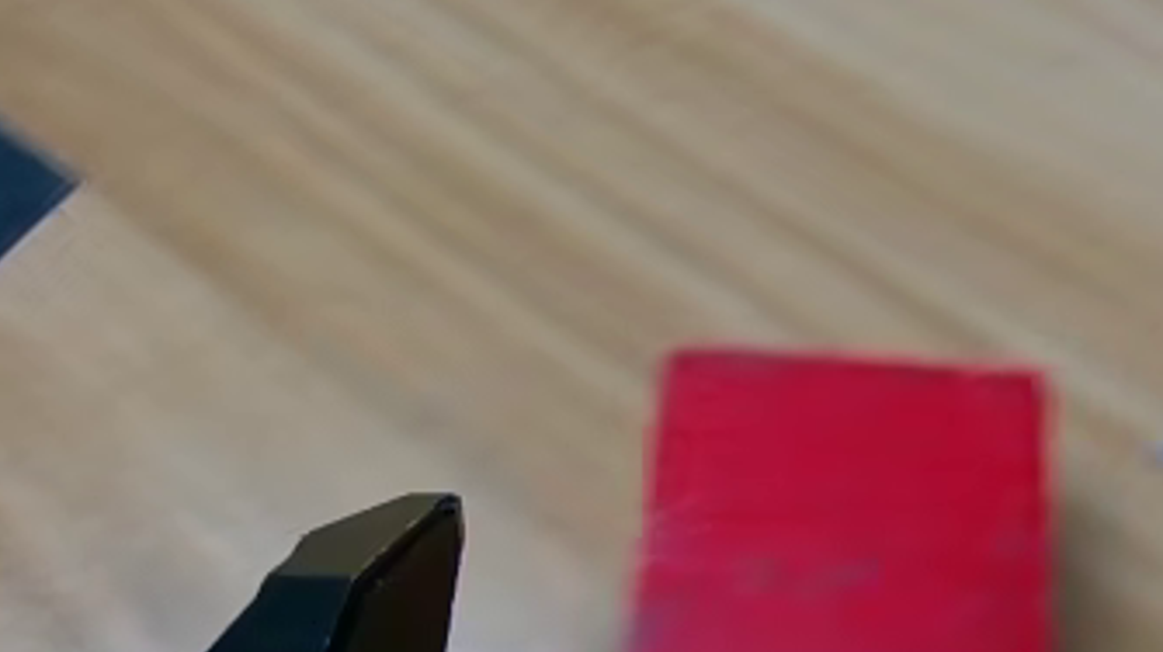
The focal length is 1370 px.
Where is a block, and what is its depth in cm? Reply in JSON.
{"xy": [852, 570], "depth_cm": 12.8}
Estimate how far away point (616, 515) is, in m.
0.165
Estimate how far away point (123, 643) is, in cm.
16.3
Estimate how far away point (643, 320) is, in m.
0.176
